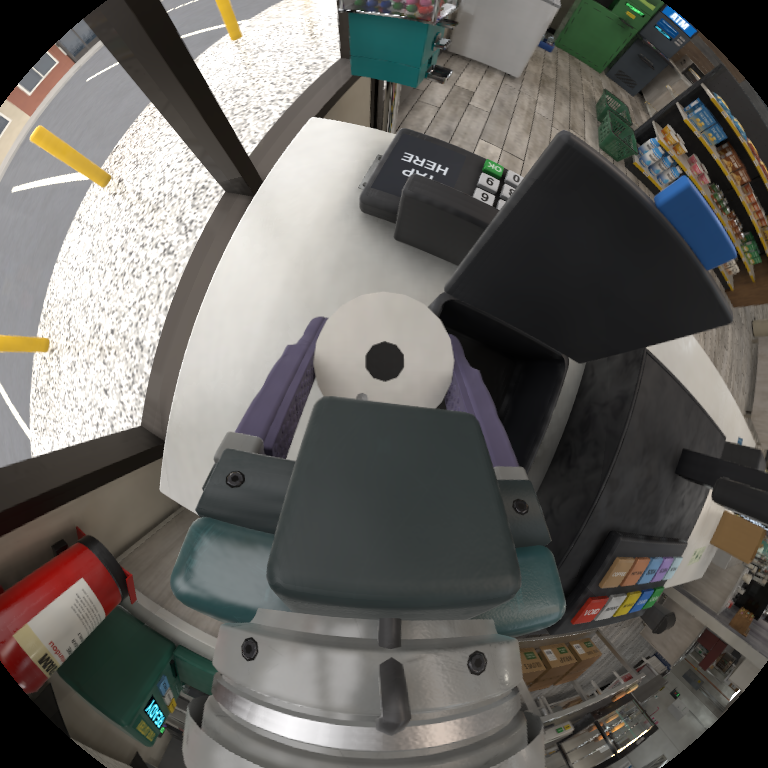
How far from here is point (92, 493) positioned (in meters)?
0.350

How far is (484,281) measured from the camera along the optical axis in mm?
176

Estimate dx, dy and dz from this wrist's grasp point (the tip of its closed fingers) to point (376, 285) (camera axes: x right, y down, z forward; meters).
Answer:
(-0.009, -0.090, 0.159)

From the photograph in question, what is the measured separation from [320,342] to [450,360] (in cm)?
6.0

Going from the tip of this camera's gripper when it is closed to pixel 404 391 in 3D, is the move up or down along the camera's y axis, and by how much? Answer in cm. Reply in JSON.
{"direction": "down", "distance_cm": 3.1}

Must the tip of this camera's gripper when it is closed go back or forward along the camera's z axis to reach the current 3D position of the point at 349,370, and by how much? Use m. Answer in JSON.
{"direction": "back", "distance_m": 0.040}

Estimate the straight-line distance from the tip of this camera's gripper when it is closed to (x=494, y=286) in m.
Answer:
0.085

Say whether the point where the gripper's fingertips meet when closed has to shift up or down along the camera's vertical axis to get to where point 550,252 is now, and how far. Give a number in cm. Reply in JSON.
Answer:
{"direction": "up", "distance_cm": 4.2}

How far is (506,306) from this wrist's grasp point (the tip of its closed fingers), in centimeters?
10.0

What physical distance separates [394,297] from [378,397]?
0.046 meters

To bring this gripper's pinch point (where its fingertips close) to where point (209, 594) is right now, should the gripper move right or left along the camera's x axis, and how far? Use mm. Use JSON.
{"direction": "left", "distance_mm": 31}

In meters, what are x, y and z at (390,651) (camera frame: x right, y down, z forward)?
(0.001, 0.034, 0.025)

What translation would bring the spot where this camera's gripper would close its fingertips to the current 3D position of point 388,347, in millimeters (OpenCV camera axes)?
(2, 11, -40)

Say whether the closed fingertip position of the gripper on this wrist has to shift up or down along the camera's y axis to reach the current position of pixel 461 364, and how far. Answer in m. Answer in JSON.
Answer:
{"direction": "down", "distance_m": 0.018}

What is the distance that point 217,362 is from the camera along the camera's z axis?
32.1cm

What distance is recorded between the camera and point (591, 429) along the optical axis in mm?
293

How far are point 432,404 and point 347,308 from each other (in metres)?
0.058

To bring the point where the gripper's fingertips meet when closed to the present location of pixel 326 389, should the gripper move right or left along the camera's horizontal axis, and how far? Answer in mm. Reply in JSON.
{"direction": "left", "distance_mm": 26}

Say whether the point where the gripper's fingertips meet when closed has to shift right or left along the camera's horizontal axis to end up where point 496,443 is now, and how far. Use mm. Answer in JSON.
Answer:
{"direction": "right", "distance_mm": 38}

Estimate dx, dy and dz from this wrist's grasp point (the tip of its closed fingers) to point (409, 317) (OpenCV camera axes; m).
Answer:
(0.011, -0.003, -0.040)
